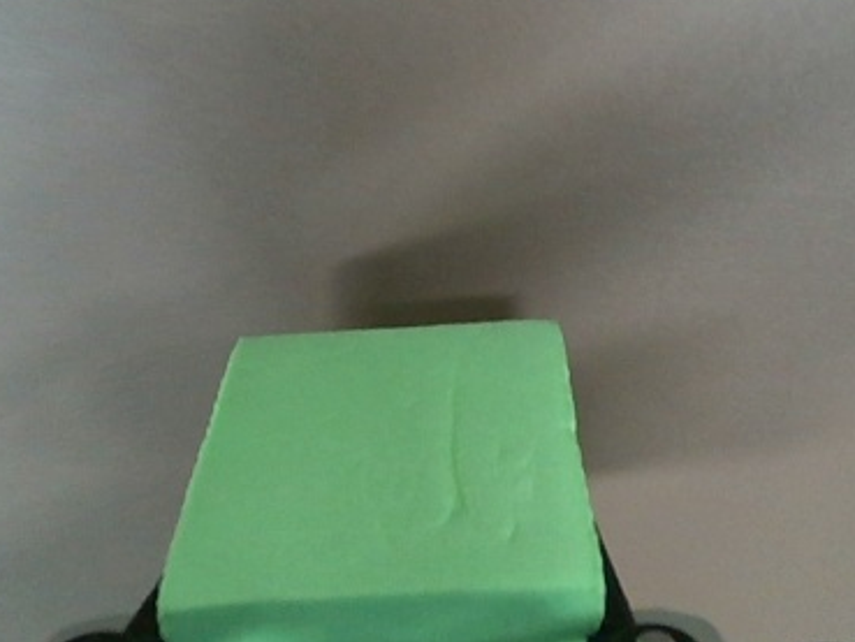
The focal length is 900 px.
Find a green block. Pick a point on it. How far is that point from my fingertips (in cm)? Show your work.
Where the fingertips would meet: pixel (398, 555), depth: about 16.4 cm
Green block: pixel (383, 594), depth: about 11.3 cm
Forward = object depth - fingertip depth = 11.3 - 16.4 = -5.1 cm
Right of the fingertips: about 0.1 cm
Down from the fingertips: about -1.3 cm
Total distance = sqrt(forward^2 + right^2 + down^2) = sqrt((-5.1)^2 + 0.1^2 + (-1.3)^2) = 5.3 cm
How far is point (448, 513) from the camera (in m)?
0.12
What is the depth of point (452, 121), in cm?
16.4
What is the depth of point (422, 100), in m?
0.16
